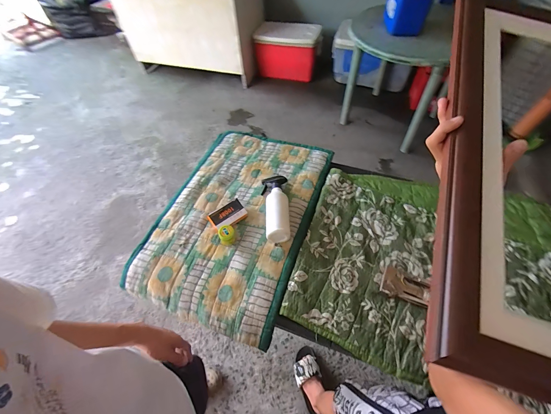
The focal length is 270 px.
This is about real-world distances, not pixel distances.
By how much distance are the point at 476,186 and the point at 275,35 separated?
2.63 meters

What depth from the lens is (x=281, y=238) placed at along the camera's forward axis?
2.511 feet

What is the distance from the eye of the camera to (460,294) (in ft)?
0.83

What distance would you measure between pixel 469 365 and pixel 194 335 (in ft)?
4.39

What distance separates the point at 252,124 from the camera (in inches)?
92.79

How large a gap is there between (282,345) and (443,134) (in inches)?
48.36

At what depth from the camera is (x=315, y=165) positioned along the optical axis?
0.95m

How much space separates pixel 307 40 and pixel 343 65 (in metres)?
0.45

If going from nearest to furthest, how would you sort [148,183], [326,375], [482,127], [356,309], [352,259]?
[482,127], [356,309], [352,259], [326,375], [148,183]

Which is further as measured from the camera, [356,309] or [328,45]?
[328,45]

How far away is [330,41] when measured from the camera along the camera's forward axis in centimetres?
250.4

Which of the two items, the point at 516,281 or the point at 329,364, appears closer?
the point at 516,281

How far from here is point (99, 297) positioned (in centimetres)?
148.8

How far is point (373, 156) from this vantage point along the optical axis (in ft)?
6.69

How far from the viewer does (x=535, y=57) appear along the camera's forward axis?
1.76 meters

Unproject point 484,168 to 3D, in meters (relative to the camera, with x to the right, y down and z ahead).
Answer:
(0.241, -0.044, 0.309)

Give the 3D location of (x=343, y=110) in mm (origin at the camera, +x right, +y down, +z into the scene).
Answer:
(540, -771, 2136)

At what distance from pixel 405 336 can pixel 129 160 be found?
2.21 meters

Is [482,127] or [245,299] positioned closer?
[482,127]

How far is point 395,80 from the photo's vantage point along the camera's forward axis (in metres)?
2.41

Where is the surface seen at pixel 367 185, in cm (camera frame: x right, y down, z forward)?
(31.2, -7.4, 90.5)

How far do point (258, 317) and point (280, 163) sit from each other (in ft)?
1.74

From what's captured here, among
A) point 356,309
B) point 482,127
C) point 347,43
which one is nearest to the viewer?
point 482,127
